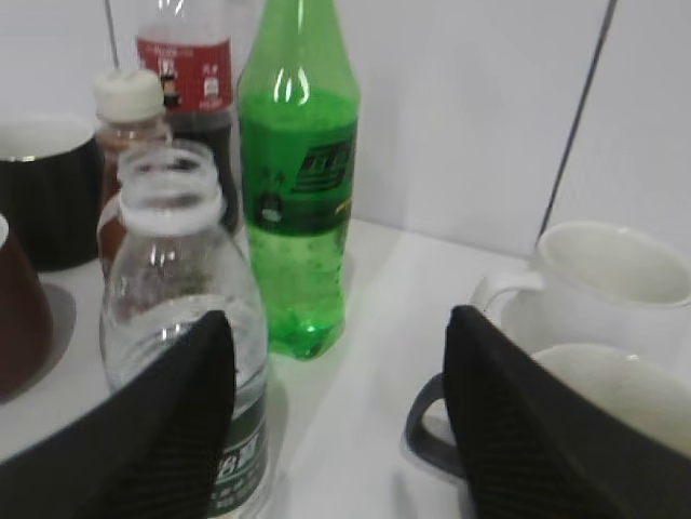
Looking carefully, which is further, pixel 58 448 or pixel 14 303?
pixel 14 303

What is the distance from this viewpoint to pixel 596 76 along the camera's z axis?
0.35m

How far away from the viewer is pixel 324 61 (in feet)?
0.79

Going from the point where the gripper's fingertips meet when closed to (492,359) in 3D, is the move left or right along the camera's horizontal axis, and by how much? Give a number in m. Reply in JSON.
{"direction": "right", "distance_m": 0.027}

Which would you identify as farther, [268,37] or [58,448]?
[268,37]

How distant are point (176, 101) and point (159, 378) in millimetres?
297

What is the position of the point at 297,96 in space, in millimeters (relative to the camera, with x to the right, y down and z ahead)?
(-23, -64, 238)

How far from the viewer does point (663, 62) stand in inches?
13.23

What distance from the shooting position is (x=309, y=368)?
0.31m

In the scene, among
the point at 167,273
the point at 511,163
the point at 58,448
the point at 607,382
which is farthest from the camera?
the point at 511,163

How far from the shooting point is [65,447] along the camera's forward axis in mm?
70

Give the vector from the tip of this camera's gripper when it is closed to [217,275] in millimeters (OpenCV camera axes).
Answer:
(-41, -14, 51)

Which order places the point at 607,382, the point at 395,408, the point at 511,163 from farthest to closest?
the point at 511,163 > the point at 395,408 > the point at 607,382

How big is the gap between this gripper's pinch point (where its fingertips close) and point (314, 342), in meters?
0.20

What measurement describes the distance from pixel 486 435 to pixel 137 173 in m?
0.12

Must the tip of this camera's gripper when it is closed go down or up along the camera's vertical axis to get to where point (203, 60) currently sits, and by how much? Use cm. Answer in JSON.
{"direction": "up", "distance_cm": 14.1}

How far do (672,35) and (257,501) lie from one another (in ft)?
1.15

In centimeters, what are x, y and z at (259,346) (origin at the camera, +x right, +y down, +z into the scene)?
(-3.2, 3.8, 19.1)

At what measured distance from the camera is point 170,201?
0.511 ft

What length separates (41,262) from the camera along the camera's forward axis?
1.227 feet

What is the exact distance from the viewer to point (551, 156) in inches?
15.35

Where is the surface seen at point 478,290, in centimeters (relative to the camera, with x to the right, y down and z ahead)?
(7.1, 2.7, 28.9)

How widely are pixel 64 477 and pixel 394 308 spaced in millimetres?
311

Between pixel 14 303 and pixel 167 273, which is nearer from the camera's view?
pixel 167 273

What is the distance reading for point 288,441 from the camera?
267mm

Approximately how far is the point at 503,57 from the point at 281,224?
0.21 m

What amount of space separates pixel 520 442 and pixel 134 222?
0.401ft
